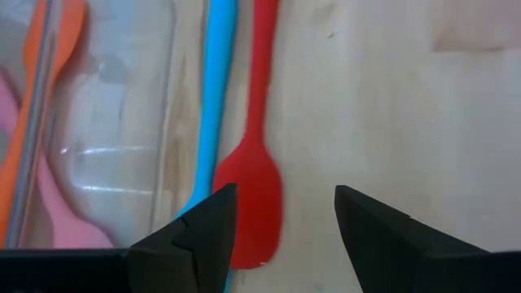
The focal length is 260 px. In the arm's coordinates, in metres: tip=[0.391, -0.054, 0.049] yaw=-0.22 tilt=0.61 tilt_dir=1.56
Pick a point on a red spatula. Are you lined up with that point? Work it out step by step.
Red spatula: at (254, 195)
Where the gripper would land, going straight down: (291, 200)
Gap right in the image ≈ -0.020 m
Gap up in the image ≈ 0.003 m
Image right, in the arm's axes = (cos(yaw), sin(yaw)) = (cos(-0.22), sin(-0.22)) = (0.976, -0.218)
Image up, in the arm's axes = (-sin(yaw), cos(yaw)) = (0.218, 0.976)
Move = gap right * image right + gap up * image up = -0.020 * (0.976, -0.218) + 0.003 * (0.218, 0.976) = (-0.019, 0.007) m
Target = tip + move = (0.391, -0.054) + (-0.019, 0.007) = (0.372, -0.047) m
Distance to move = sqrt((-0.019)^2 + 0.007^2) = 0.02025 m
Lined up (within 0.02 m)? 0.02025 >= 0.02, so no
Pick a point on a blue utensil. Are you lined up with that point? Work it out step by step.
Blue utensil: at (213, 106)
Where the gripper would land, going straight down: (291, 200)
Gap right in the image ≈ -0.044 m
Gap up in the image ≈ 0.056 m
Image right, in the arm's axes = (cos(yaw), sin(yaw)) = (cos(-0.22), sin(-0.22)) = (0.976, -0.218)
Image up, in the arm's axes = (-sin(yaw), cos(yaw)) = (0.218, 0.976)
Move = gap right * image right + gap up * image up = -0.044 * (0.976, -0.218) + 0.056 * (0.218, 0.976) = (-0.031, 0.064) m
Target = tip + move = (0.391, -0.054) + (-0.031, 0.064) = (0.360, 0.010) m
Distance to move = sqrt((-0.031)^2 + 0.064^2) = 0.071 m
Lined up (within 0.02 m)? 0.071 >= 0.02, so no
